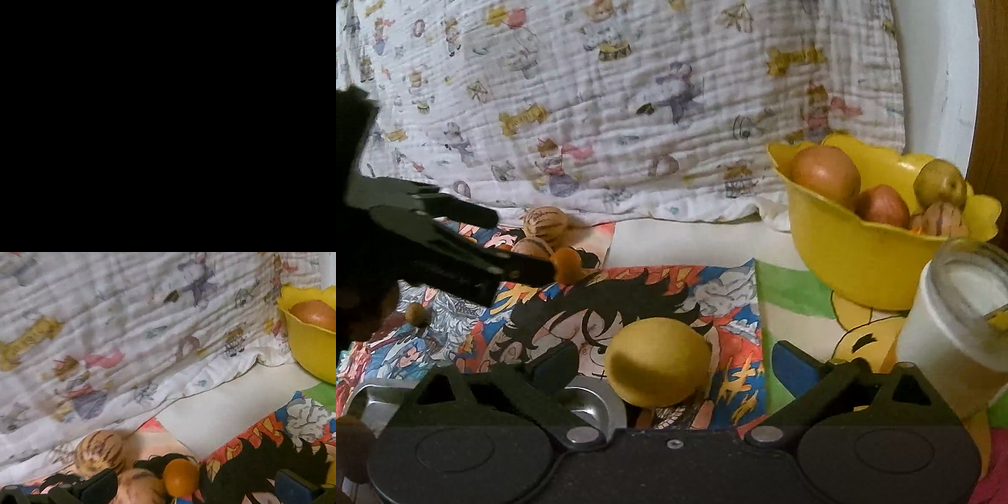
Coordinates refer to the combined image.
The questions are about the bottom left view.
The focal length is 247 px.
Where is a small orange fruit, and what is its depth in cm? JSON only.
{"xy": [181, 477], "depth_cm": 21.1}
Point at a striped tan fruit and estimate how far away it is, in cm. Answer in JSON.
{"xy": [141, 497], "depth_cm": 18.6}
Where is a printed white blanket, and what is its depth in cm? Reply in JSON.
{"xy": [94, 297], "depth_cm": 19.5}
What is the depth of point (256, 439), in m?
0.258
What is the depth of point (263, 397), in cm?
31.2
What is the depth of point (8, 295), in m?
0.145
